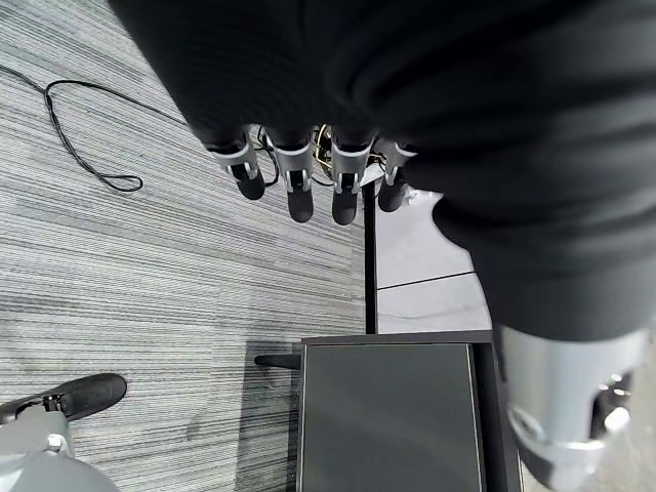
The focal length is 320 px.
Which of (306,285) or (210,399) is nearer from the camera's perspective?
(210,399)

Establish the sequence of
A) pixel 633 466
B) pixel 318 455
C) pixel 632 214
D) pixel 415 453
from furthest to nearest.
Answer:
pixel 318 455 → pixel 415 453 → pixel 633 466 → pixel 632 214

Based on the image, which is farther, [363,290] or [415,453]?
[363,290]

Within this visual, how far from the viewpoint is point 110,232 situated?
0.662m

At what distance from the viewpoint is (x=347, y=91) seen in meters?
0.069

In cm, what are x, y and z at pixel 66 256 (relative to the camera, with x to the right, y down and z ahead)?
(-51.0, -1.4, 60.8)

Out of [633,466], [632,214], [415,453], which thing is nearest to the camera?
[632,214]

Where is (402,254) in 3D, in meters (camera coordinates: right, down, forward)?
(0.229, -0.033, 1.088)

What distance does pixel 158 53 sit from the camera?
7.2cm

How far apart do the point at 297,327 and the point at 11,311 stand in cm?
60.3

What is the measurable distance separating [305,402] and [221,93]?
63.8cm

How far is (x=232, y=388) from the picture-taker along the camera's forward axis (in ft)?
2.567

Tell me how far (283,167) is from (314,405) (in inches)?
22.15

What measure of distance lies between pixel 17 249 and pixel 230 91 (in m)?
0.723

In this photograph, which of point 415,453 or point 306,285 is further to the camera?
point 306,285

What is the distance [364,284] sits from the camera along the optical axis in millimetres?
1171

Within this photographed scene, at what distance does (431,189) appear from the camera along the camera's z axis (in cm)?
8.0

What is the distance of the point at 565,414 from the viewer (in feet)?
0.294

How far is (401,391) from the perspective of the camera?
482 mm

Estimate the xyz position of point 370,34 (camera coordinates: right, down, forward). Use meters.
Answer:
(0.006, -0.038, 0.053)

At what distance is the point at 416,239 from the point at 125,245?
2.659 feet

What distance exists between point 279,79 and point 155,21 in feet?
0.083

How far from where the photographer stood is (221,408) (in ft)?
2.493
